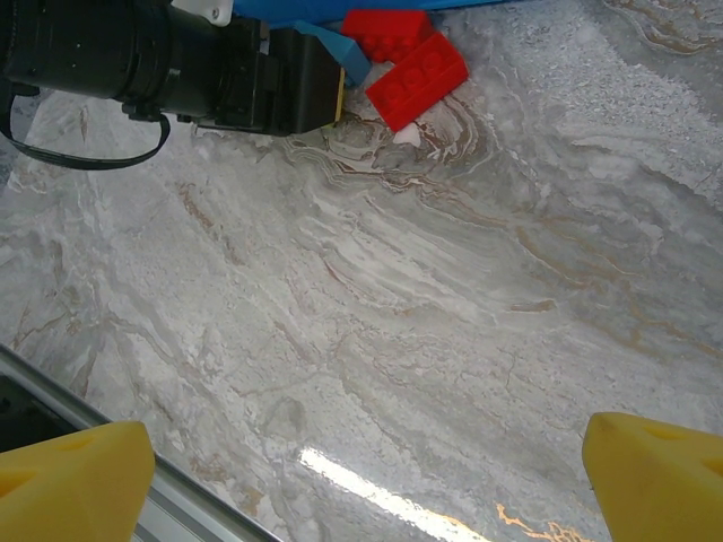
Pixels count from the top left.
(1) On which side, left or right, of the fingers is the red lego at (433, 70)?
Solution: Right
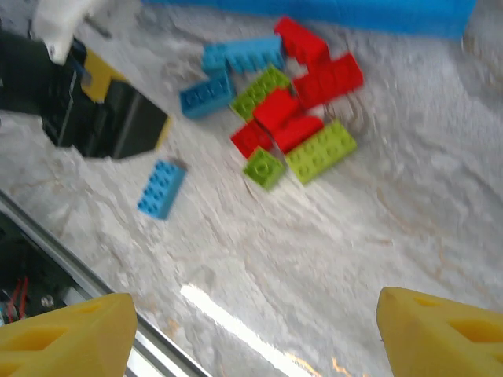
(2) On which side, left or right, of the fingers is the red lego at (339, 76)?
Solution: Right
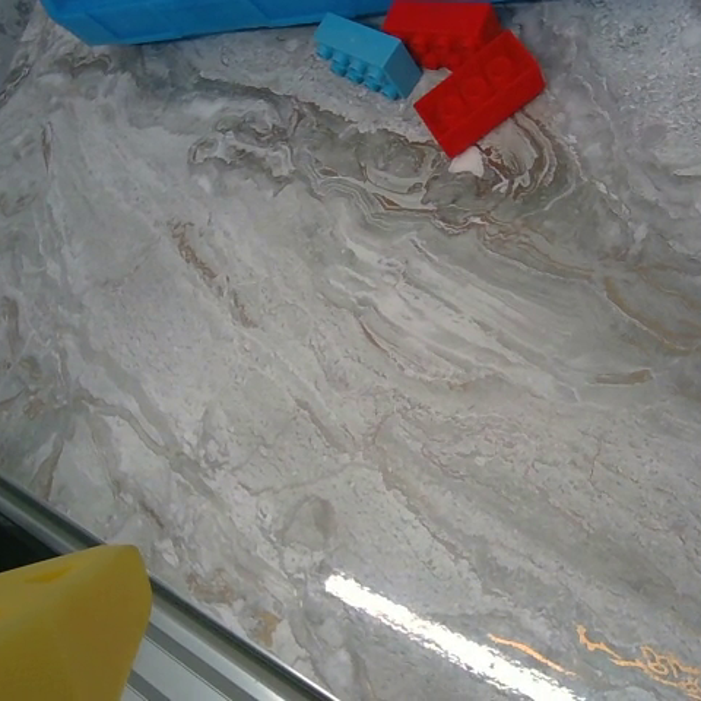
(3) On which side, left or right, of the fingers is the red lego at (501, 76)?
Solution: Right
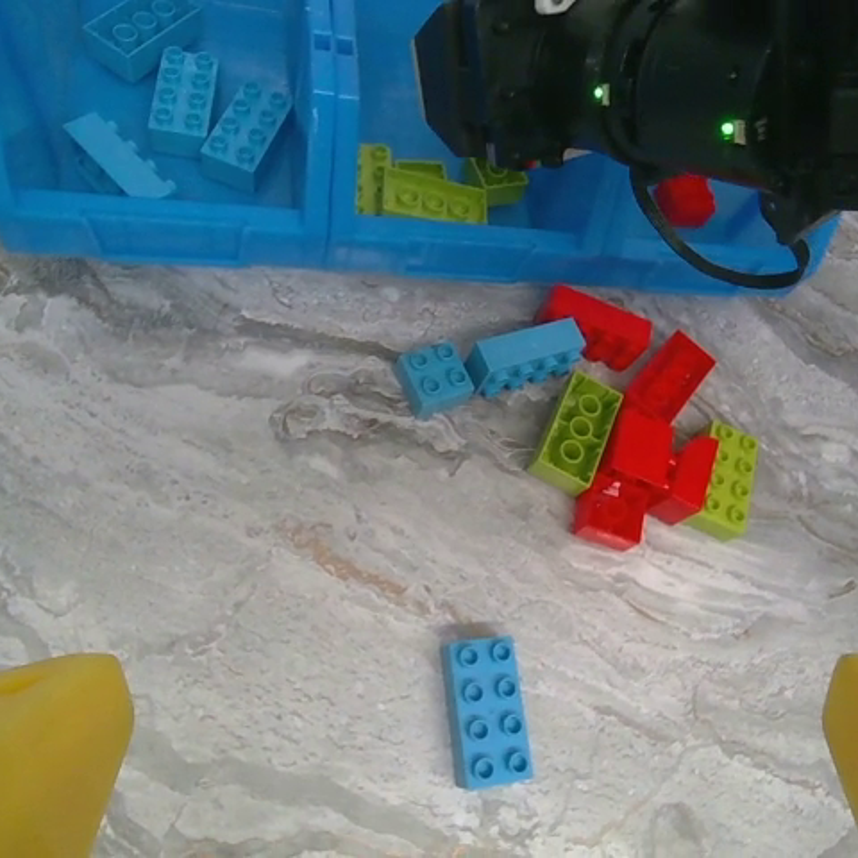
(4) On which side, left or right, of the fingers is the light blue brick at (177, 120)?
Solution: Left
